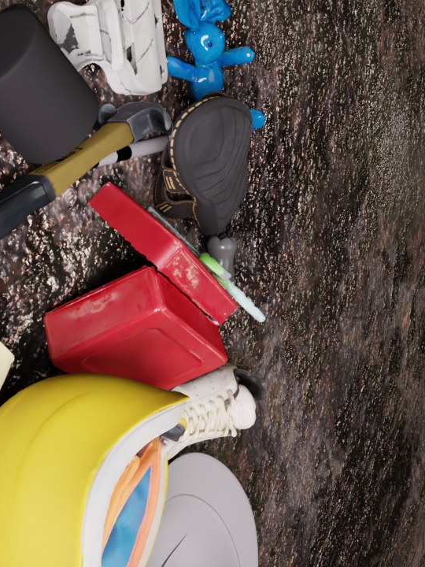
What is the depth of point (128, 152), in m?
0.718
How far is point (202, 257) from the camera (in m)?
0.751
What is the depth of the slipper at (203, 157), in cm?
74.6
